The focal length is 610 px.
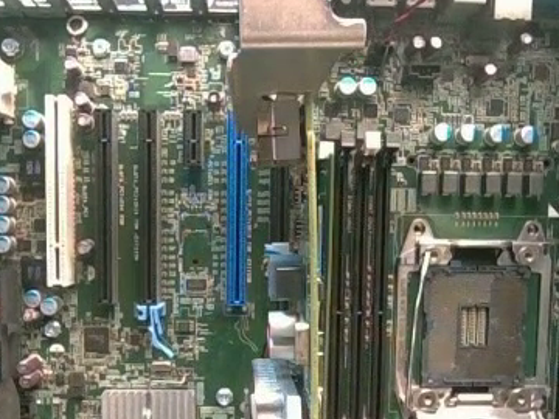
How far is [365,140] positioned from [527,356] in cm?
13.4

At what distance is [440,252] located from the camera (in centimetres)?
29.4

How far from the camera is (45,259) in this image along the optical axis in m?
0.281

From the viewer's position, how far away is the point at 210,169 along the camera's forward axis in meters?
0.292

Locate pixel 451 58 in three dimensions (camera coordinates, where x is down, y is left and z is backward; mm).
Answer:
(-70, -80, -301)

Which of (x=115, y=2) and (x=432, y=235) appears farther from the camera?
(x=432, y=235)

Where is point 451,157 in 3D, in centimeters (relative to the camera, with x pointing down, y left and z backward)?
(-2.4, -8.1, -29.9)

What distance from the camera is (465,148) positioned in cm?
30.0

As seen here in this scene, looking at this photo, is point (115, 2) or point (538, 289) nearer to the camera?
point (115, 2)

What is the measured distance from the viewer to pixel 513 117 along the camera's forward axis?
0.996 feet

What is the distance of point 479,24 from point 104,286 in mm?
213

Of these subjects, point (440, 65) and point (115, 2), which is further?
point (440, 65)

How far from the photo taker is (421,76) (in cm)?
29.8

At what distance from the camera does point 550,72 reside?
0.306 meters

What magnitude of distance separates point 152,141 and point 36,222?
6.7 cm

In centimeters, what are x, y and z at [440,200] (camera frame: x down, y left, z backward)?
(-0.3, -7.7, -29.9)

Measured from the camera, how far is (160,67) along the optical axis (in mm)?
291

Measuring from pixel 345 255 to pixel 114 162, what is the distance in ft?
0.383

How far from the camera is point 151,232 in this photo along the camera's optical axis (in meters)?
0.285

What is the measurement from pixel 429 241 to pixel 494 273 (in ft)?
0.120

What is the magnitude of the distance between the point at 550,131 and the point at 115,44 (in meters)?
0.210
